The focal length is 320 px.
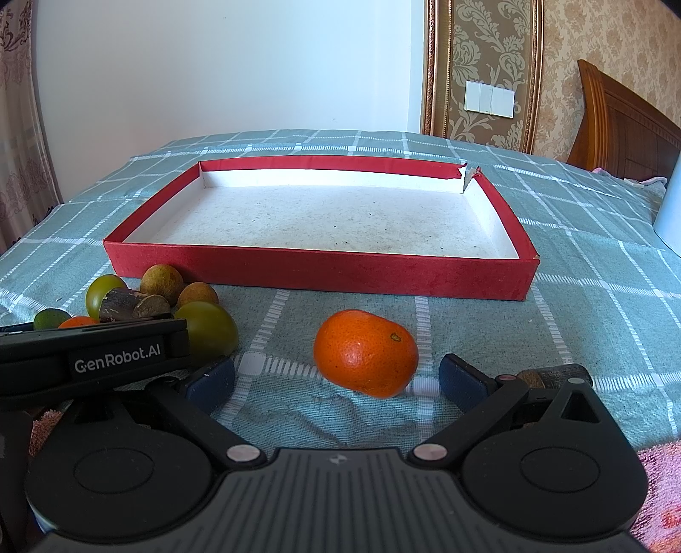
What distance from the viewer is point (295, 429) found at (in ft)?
0.43

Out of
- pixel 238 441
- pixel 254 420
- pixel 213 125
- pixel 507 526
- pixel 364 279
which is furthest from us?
pixel 213 125

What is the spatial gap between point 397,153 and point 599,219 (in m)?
0.33

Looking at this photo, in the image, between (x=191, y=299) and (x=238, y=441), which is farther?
(x=191, y=299)

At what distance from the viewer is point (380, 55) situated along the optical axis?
72.6cm

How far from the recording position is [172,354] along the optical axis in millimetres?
96

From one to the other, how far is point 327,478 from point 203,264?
17.7cm

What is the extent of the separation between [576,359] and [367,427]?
136 millimetres

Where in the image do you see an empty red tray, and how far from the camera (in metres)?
[323,272], 0.194 metres

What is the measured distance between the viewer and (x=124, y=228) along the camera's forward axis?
22.2 cm

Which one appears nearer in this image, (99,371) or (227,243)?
(99,371)

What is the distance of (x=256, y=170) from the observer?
344mm

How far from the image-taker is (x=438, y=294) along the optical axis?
0.20 meters

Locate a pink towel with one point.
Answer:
[659,488]

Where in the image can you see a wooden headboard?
(626,127)

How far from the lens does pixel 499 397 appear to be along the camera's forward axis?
0.07 m

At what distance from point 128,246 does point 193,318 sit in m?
0.11

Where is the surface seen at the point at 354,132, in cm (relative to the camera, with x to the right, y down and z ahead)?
(3.5, -31.2, 60.1)

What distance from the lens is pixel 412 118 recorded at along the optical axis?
2.691 feet

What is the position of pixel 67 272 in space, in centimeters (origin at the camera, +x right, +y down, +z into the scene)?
(-26.5, -1.2, 22.9)
